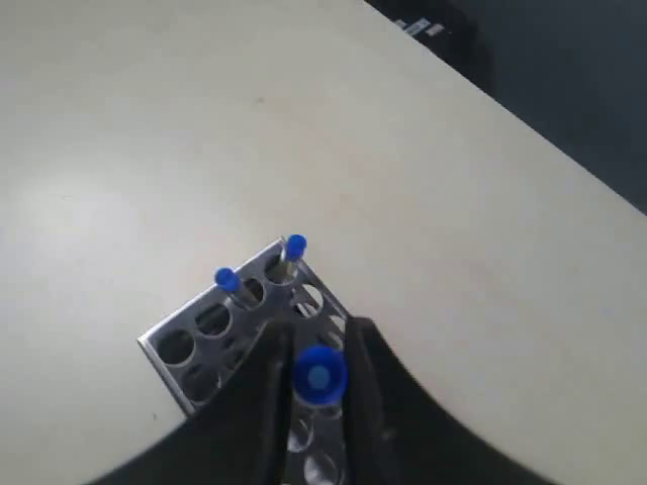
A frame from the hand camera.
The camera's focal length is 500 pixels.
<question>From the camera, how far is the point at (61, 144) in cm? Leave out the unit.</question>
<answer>46.3</answer>
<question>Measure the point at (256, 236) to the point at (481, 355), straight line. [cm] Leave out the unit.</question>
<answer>20.5</answer>
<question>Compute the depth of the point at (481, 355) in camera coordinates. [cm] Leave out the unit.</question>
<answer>38.6</answer>
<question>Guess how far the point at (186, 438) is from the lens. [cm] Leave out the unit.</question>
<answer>6.9</answer>
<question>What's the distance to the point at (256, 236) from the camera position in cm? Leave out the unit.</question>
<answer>42.6</answer>
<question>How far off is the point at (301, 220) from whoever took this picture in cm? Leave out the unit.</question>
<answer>43.7</answer>
